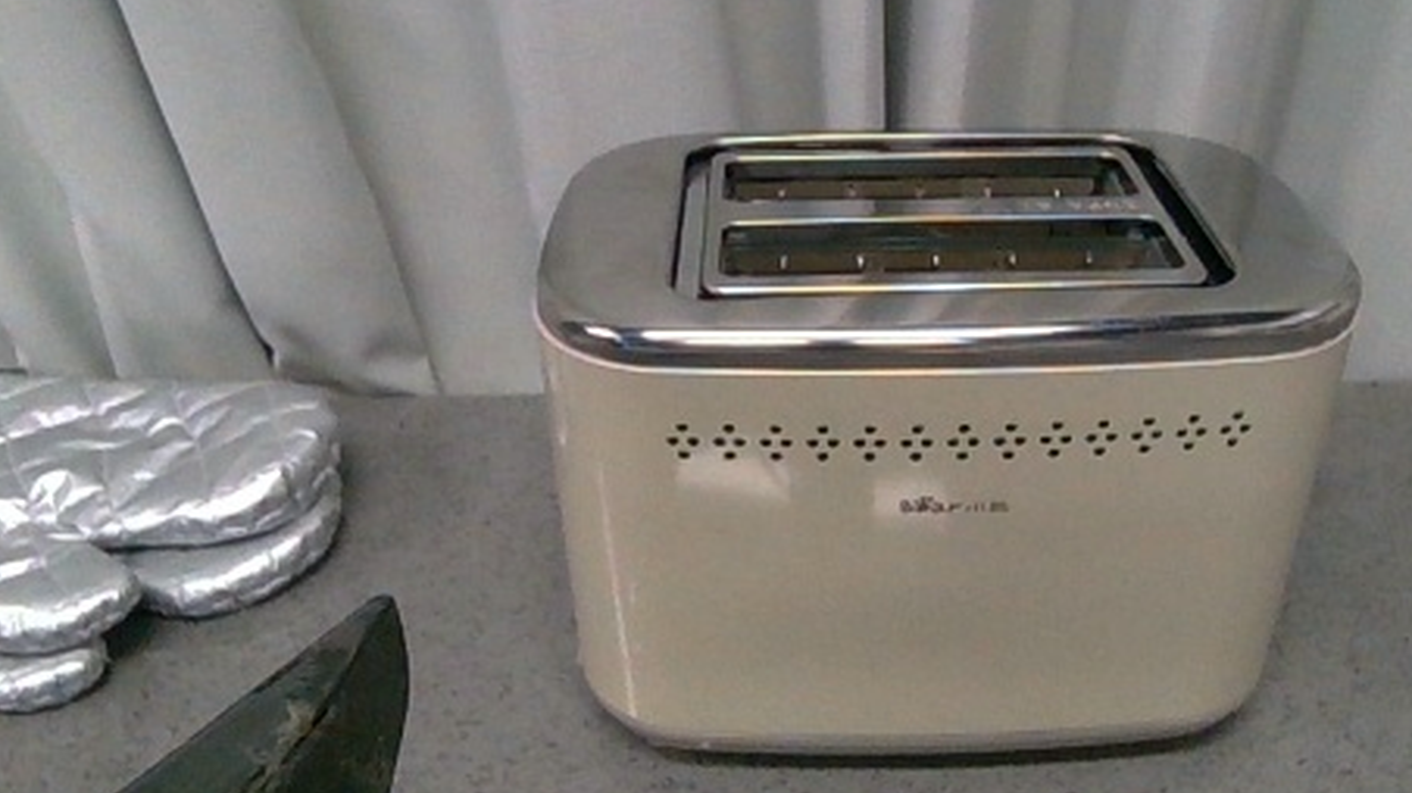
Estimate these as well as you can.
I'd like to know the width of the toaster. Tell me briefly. Probably around 23.1 cm.
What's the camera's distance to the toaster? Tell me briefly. 35.0 cm from the camera.
